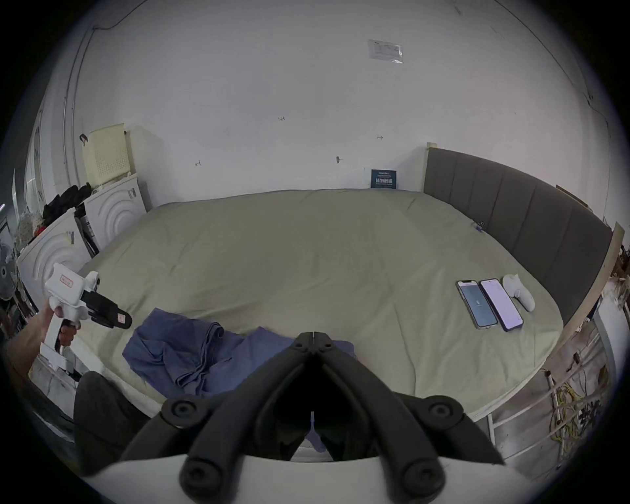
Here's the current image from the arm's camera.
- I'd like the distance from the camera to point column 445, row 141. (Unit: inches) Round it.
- Depth: 38 inches.
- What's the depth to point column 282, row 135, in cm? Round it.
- Estimated at 100 centimetres.
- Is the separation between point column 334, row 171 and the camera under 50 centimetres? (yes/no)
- no
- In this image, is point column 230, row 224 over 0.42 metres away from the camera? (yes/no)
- yes
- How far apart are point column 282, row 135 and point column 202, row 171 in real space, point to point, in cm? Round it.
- They're about 63 centimetres apart.
